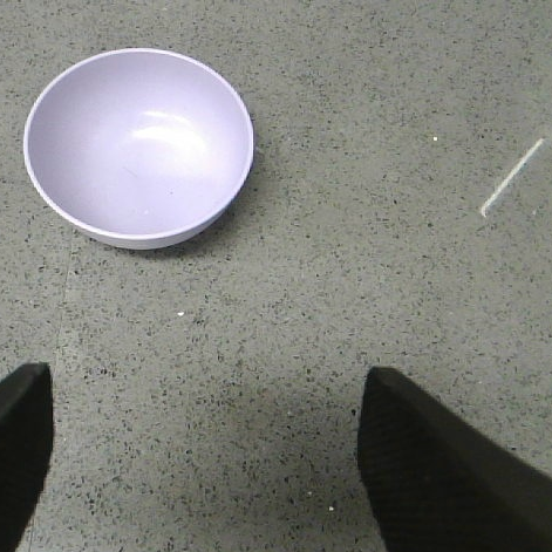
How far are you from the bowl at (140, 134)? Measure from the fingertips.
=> 30 centimeters
